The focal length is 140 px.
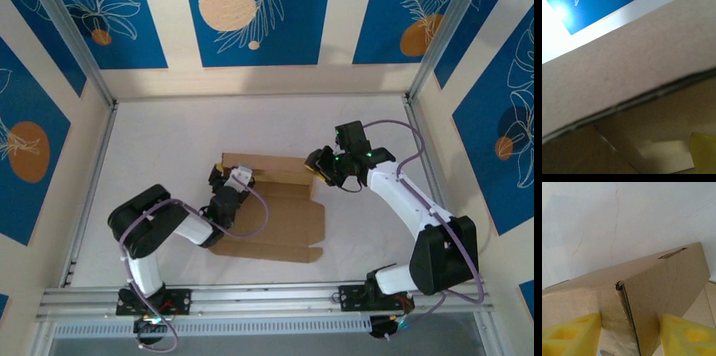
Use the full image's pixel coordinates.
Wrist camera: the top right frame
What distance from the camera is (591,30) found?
435 mm

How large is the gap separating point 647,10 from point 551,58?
33.8 cm

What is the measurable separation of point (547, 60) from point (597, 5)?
23.8cm

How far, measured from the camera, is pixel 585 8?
40.4 centimetres

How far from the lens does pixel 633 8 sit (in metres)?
0.42

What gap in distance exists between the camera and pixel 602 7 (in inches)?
16.03

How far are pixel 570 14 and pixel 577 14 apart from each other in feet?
0.07

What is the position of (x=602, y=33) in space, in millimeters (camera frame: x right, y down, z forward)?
(-80, -167, 443)

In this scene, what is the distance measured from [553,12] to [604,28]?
0.15 m

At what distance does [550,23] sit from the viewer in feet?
1.35

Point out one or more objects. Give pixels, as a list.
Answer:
- box (624,65)

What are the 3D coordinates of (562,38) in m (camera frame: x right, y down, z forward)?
(-0.202, -0.149, 0.437)

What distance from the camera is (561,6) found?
0.39 meters

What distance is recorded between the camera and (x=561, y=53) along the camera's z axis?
0.46 m

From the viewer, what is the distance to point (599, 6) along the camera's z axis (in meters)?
0.40
